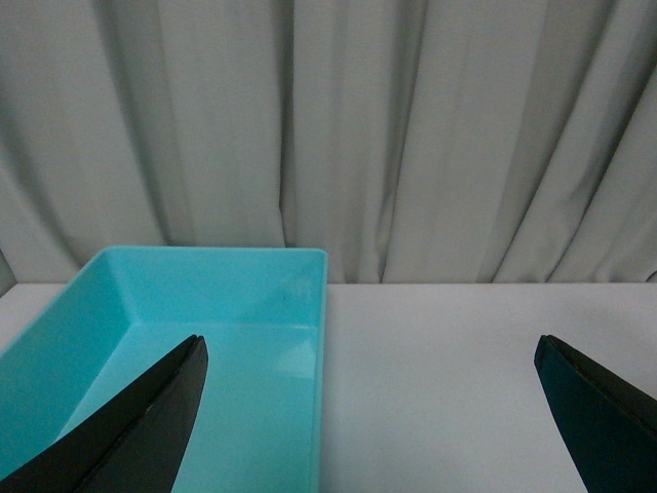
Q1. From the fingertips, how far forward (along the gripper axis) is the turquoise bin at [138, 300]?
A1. 30.1 cm.

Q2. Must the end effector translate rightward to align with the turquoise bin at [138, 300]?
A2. No.

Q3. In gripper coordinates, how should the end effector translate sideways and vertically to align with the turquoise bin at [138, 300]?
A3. 22.7 cm to the left; 21.2 cm down.

